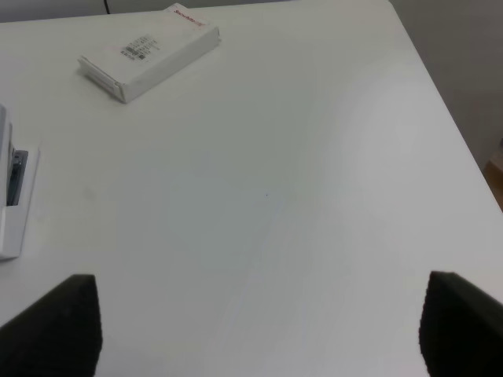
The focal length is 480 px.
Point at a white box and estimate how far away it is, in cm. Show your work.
Location: (150, 51)
Opposite edges: (97, 83), (199, 18)
Apparent size = sqrt((199 - 97)^2 + (83 - 18)^2) = 121 px
Actual size: about 14.8 cm
Depth = focal length * actual size / apparent size = 480 * 14.8 / 121 = 58.7 cm
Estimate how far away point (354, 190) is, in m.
0.471
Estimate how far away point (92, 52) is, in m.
0.545
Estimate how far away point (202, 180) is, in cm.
47.5
